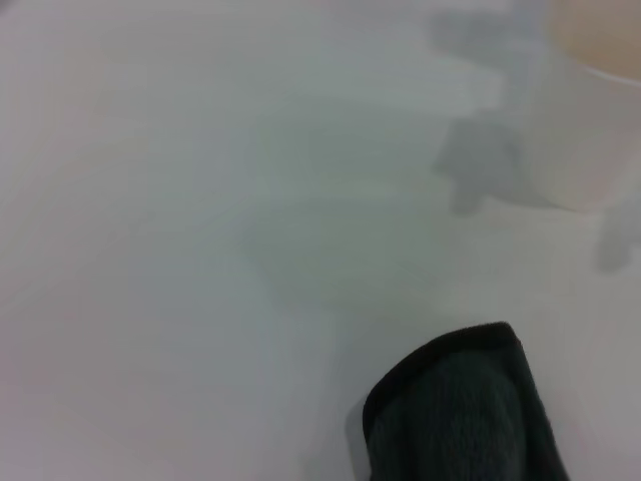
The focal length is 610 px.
> Depth of the spot at 287,410 from the viewer?
roughly 0.23 m
> Find the distance between the spot at 119,296 and the camera.
roughly 0.26 m
> Camera distance of the spot at 66,384?
roughly 0.24 m
> Which one is less deep in the scene, the spot at 309,77 or the spot at 405,349?
the spot at 405,349
> For this photo, is the spot at 396,299 or the spot at 59,444 closer to the camera?
the spot at 59,444
> In three-dimensional space, how far apart are the spot at 66,384 and the spot at 309,77?
roughly 0.21 m
> How long would a straight line from the spot at 59,444 to the spot at 396,299 be?
roughly 0.14 m
